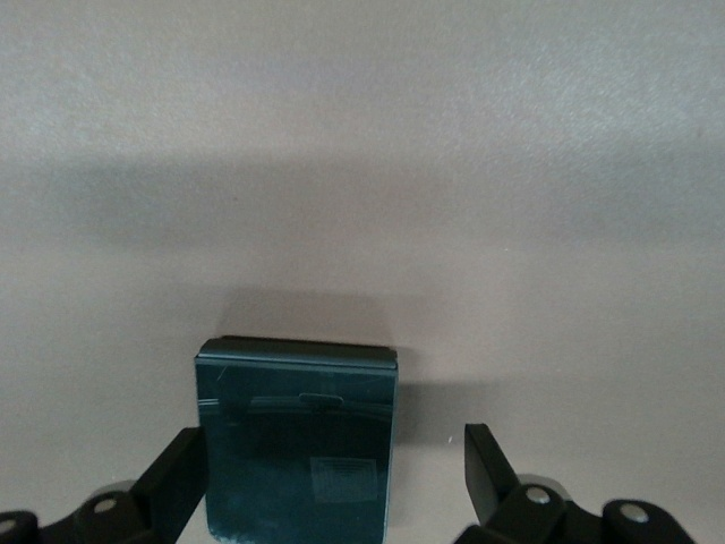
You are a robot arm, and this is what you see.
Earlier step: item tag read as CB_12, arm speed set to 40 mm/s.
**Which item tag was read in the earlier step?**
The item tag read earlier was CB_12.

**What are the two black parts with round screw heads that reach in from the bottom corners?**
gripper fingers

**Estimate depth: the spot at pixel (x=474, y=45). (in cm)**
Approximately 13.6 cm

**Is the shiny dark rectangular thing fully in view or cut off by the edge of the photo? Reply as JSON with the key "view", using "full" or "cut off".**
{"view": "cut off"}

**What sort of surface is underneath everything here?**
It is a plain, pale greyish surface with soft shadows across it.

